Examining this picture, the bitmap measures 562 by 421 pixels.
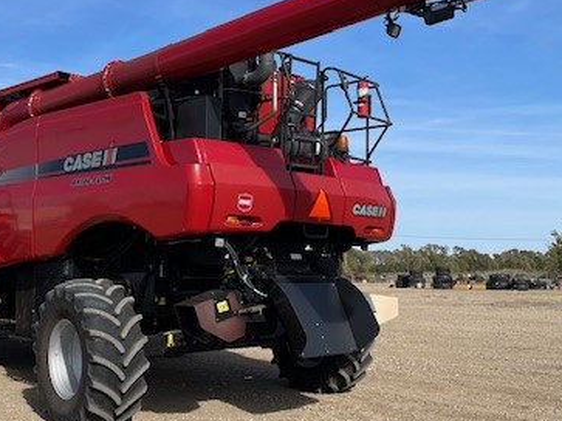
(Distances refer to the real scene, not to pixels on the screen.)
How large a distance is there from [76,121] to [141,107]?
977 millimetres

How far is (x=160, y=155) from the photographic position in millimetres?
6245

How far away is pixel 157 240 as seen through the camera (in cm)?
640

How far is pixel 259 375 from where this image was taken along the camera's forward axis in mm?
9256

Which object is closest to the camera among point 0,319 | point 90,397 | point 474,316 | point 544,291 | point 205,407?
point 90,397

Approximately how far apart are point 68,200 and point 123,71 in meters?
1.29

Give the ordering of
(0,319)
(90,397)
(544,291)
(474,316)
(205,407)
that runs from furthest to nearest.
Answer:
1. (544,291)
2. (474,316)
3. (0,319)
4. (205,407)
5. (90,397)

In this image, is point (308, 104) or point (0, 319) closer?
point (308, 104)

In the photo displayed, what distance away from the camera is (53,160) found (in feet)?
24.1

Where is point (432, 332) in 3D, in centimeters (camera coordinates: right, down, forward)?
(297, 238, 1612)

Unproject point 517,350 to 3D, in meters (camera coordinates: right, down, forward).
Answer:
(3.76, 2.22, 13.20)

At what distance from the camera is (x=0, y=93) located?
904cm

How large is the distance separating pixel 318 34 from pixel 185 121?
5.31 feet

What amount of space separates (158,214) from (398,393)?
3.64m

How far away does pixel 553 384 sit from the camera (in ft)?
30.9

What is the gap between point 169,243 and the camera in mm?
6569

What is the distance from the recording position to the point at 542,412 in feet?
25.2

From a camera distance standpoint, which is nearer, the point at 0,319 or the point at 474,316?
the point at 0,319

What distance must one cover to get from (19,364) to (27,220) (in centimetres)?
245

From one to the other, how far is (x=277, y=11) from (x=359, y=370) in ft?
12.9

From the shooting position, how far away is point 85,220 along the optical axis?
6812 millimetres

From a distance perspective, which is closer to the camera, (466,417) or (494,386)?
(466,417)

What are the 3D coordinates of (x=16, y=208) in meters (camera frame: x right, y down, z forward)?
(-2.65, -0.02, 7.70)
